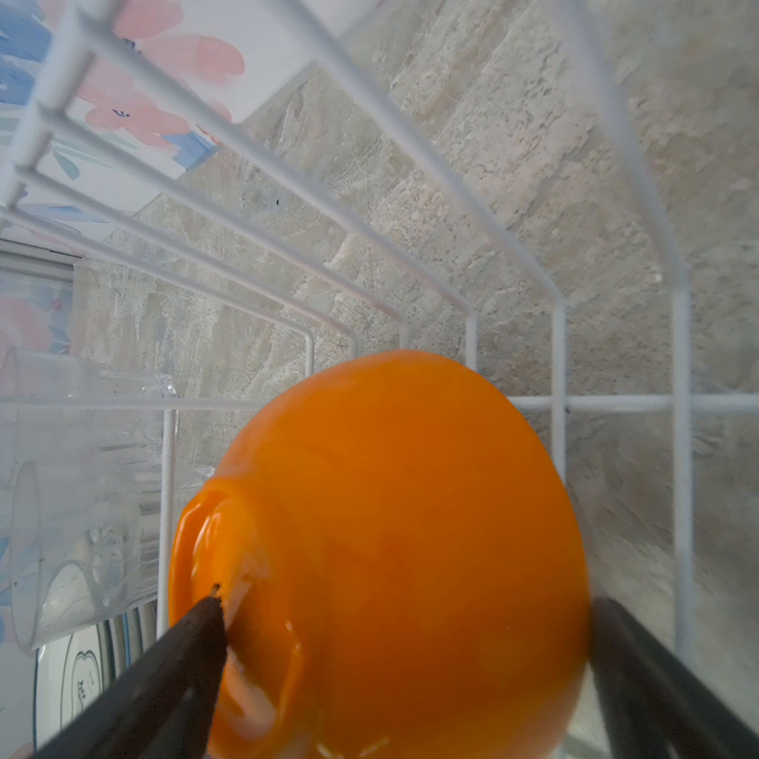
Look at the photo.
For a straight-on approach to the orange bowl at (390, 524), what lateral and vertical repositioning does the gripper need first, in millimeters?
left 2 mm, up 32 mm
